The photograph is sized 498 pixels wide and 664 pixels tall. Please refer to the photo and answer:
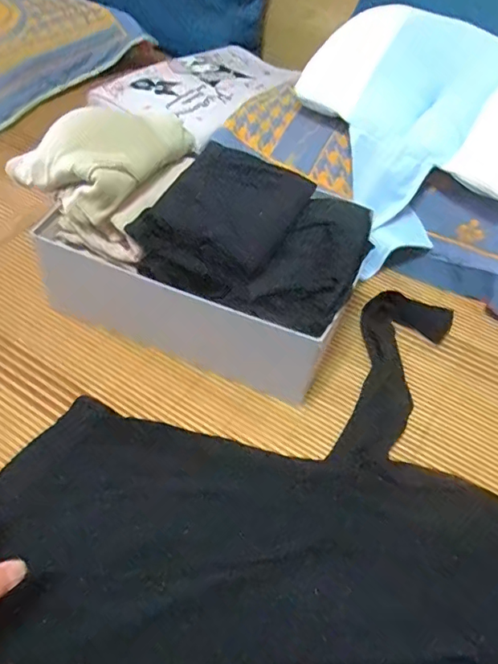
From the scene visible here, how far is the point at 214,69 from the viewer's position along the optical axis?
0.969m

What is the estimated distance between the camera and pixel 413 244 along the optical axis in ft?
2.264

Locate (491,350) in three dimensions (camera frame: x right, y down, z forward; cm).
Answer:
(29.6, 2.2, 63.0)

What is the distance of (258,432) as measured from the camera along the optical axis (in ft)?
1.732

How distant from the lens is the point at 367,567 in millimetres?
427

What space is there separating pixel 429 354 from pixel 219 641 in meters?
0.385

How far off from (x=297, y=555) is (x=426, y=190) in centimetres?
49.8

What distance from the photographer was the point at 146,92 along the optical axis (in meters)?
0.852

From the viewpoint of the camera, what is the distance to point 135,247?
0.529 m

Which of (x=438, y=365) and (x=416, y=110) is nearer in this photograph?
(x=438, y=365)

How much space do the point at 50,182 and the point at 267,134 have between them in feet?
1.213

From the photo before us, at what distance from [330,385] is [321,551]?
189 mm

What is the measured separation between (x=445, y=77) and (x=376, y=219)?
7.79 inches

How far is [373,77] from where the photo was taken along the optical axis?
2.349ft

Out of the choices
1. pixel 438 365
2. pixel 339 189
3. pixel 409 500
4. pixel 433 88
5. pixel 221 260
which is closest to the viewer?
pixel 409 500

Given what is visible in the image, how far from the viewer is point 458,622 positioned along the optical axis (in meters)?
0.405

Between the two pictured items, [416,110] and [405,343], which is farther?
[416,110]

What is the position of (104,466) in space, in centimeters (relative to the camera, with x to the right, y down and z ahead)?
(-13.4, 12.5, 48.0)

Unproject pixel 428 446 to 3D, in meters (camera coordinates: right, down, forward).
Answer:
(0.188, 0.120, 0.542)

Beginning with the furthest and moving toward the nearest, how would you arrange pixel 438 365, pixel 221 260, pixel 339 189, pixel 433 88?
pixel 339 189, pixel 433 88, pixel 438 365, pixel 221 260

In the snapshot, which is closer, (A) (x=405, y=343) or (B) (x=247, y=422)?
(B) (x=247, y=422)

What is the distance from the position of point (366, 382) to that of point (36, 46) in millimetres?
817

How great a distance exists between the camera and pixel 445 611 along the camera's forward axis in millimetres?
409
